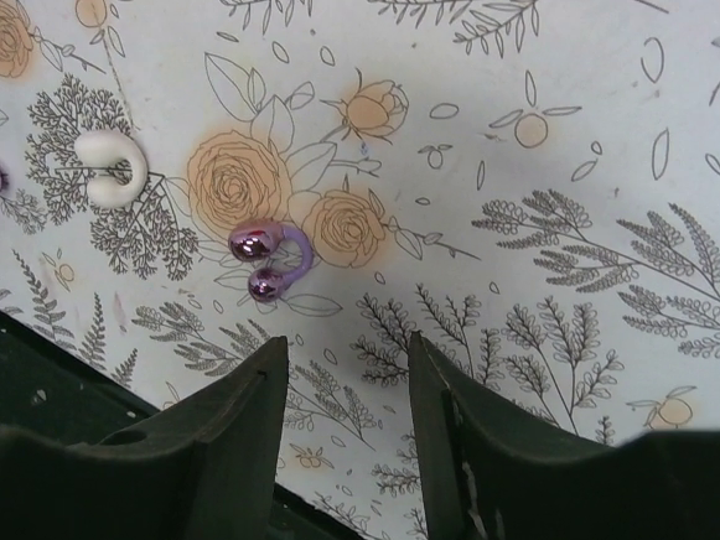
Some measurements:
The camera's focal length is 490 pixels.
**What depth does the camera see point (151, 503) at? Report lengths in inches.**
The range from the camera to point (151, 503) is 2 in.

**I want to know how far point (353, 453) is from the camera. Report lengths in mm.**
The depth of point (353, 453) is 190 mm.

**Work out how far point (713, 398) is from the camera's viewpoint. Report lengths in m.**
Seen from the camera, point (713, 398) lies at a depth of 0.15 m.

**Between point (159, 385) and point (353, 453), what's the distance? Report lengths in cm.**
The distance of point (159, 385) from point (353, 453) is about 9 cm.

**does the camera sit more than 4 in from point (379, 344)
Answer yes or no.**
Yes

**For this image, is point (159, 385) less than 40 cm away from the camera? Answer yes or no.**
Yes

